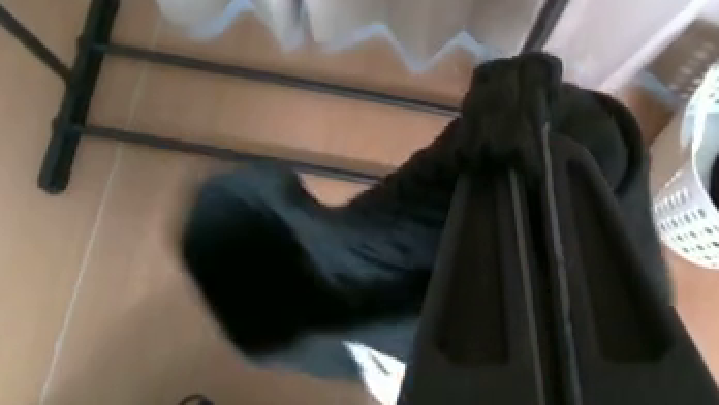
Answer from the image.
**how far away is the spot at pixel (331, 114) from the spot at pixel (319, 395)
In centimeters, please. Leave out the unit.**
52.7

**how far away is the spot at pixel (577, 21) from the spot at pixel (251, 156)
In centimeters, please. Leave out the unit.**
66.3

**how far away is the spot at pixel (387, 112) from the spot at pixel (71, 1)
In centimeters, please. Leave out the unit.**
65.2

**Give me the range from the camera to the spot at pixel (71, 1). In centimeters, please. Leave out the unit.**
141.0

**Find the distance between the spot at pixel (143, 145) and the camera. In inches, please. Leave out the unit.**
52.8

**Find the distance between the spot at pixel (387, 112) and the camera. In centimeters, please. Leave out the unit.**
134.2

